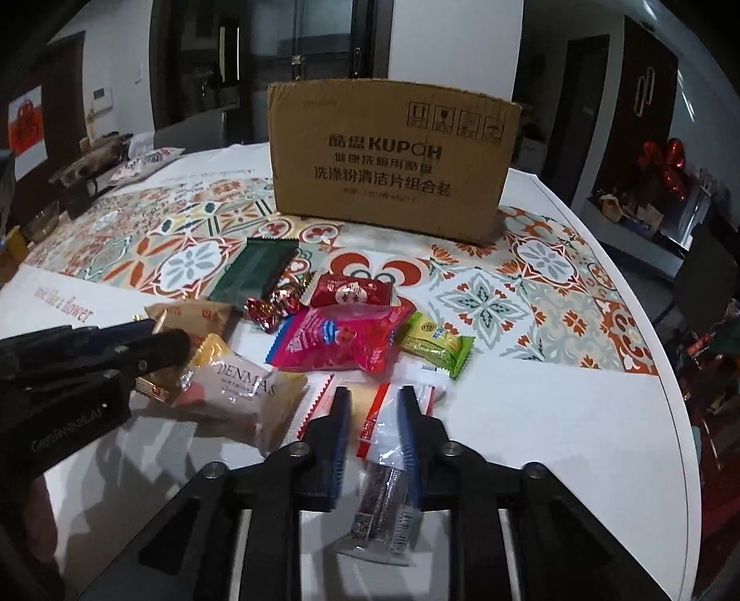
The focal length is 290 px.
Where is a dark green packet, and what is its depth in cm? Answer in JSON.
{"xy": [253, 276], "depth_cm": 20.8}
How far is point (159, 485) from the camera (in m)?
0.103
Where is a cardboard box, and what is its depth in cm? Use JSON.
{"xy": [402, 155], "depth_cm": 22.2}
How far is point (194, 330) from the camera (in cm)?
14.4
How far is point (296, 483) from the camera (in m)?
0.066
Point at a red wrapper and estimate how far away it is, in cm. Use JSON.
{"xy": [332, 289], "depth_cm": 19.0}
